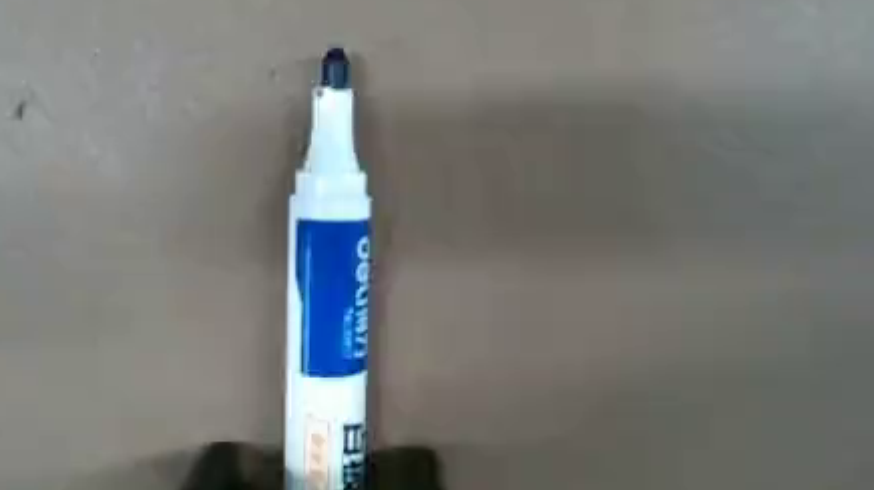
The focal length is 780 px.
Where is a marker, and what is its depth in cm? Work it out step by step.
Location: (330, 205)
Opposite edges: (285, 376), (365, 378)
Span in pixels = sqrt((365 - 285)^2 + (378 - 376)^2) = 80 px
Real span ≈ 1.4 cm
Depth = focal length * real span / span in pixels = 780 * 1.4 / 80 = 13.7 cm
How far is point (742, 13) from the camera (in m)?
0.144
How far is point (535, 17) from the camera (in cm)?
14.4
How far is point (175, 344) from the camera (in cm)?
15.2
